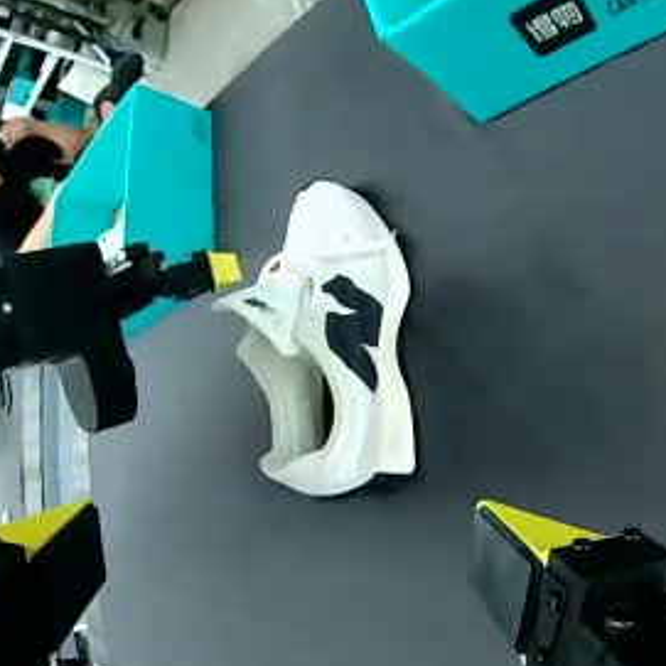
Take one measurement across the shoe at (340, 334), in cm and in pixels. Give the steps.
True span: about 14.0 cm
Opposite edges: (243, 363), (401, 317)
Span in pixels = sqrt((401 - 243)^2 + (363 - 317)^2) = 165 px
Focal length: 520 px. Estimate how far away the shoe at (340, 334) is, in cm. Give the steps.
Distance from the camera = focal length * true span / span in pixels = 520 * 14.0 / 165 = 44.1 cm
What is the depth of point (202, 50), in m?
2.661
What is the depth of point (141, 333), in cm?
83.9
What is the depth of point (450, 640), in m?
0.351
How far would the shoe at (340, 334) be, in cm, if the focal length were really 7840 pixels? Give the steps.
Distance from the camera = focal length * true span / span in pixels = 7840 * 14.0 / 165 = 665.2 cm
